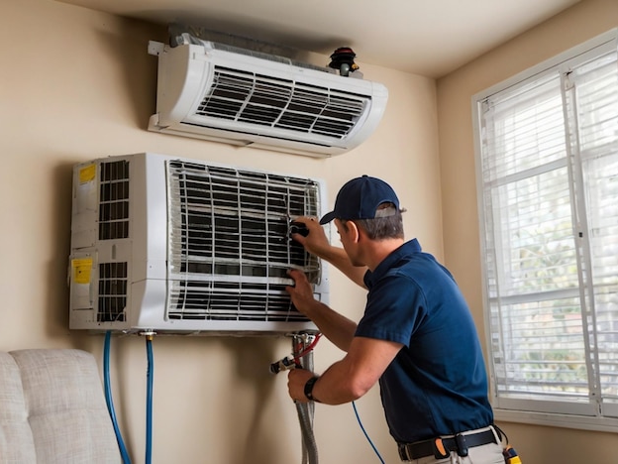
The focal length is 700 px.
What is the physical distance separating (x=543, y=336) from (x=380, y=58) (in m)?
1.32

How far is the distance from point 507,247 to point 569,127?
1.72 ft

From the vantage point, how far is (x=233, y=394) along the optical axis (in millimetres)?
2484

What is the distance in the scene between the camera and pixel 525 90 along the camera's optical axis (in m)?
2.75

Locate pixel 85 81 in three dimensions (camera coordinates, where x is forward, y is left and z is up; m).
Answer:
(2.42, 0.77, 0.52)

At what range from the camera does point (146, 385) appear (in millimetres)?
2336

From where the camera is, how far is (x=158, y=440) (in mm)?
2326

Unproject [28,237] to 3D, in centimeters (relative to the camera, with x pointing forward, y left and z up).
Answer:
(224, 90, -2)

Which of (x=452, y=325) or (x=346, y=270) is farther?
(x=346, y=270)

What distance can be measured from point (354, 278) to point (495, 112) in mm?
965

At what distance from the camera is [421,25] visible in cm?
268

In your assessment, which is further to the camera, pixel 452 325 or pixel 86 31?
pixel 86 31

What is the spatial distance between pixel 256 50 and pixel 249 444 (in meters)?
1.45

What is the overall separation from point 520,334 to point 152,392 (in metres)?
1.39

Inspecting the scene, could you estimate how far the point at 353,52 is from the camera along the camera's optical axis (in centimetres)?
275

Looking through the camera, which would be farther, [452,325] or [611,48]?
[611,48]

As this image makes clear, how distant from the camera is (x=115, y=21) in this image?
2.51 m

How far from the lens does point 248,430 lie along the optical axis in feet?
8.16

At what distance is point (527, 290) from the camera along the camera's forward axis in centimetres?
267

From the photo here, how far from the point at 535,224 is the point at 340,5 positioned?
42.9 inches

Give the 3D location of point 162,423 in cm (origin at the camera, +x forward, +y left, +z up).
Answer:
(234, 49, -64)
